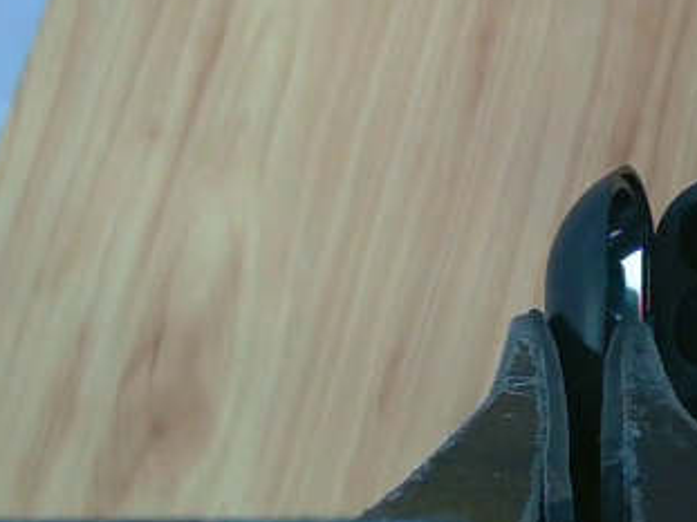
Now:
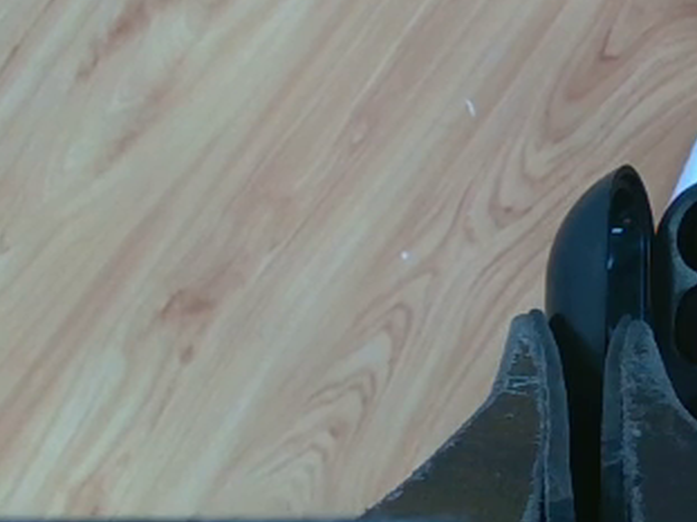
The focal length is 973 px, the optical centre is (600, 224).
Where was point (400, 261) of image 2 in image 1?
out of view
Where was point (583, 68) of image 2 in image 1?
hidden
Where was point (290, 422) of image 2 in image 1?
out of view
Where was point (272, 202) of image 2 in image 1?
out of view
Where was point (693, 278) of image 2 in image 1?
moved
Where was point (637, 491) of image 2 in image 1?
on the gripper
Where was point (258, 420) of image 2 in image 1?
out of view
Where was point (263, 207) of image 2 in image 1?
out of view
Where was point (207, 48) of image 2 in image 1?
out of view
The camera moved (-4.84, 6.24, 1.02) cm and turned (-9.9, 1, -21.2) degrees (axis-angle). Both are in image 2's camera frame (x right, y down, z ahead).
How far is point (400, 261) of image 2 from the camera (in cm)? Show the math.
Same point in image 1: out of view, so can't triangulate
Estimated depth ≈ 38.6 cm
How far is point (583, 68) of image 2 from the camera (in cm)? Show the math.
Same point in image 1: hidden, so can't triangulate
Estimated depth ≈ 38.1 cm
